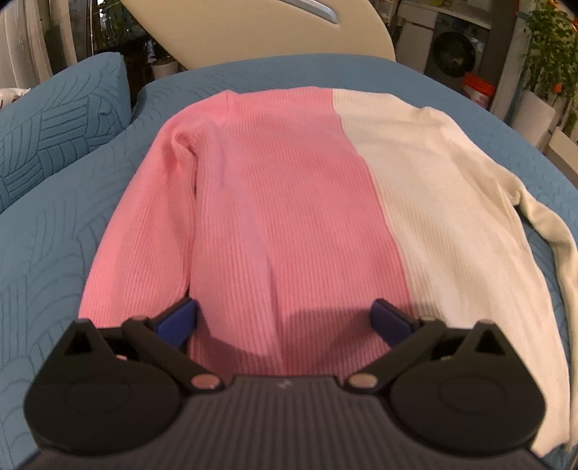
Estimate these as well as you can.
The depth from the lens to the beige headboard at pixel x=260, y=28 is 590 millimeters.
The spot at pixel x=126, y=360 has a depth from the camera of 61 millimeters.
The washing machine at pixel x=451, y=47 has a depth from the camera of 1507 millimeters.
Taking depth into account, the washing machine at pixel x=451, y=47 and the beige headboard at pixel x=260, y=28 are 2074 millimeters apart.
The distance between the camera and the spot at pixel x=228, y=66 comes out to 489 millimeters.
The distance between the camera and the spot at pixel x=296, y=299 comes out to 148 millimeters.
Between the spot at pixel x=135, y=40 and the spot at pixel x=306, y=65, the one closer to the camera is the spot at pixel x=306, y=65.
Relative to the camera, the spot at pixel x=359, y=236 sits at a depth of 176 millimeters.
